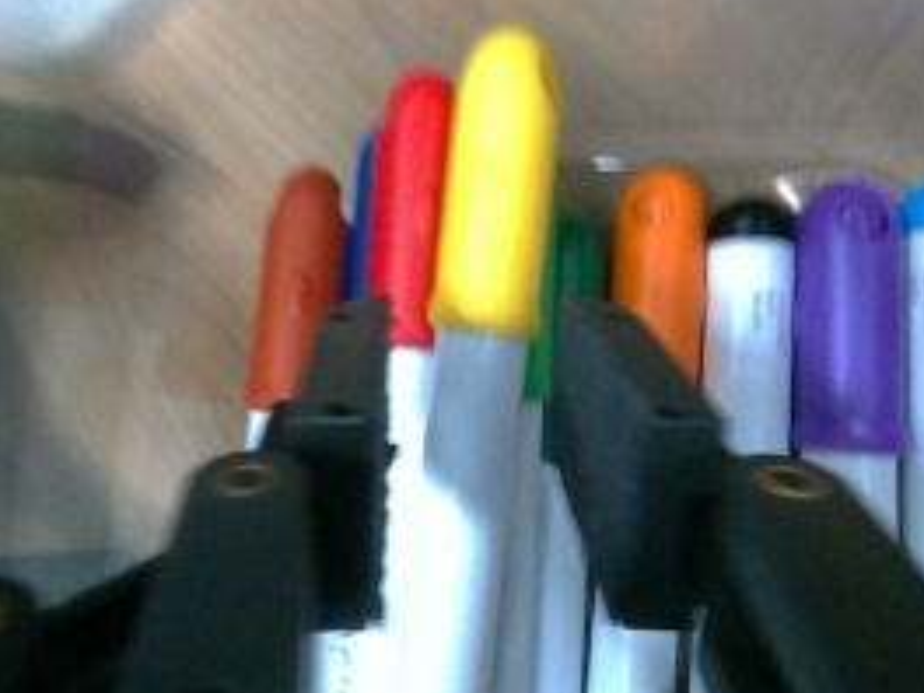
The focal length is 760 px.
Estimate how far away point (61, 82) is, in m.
0.214
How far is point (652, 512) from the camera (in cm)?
7.6
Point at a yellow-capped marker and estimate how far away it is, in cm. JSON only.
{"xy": [498, 187], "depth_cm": 11.4}
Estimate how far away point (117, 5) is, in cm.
21.0
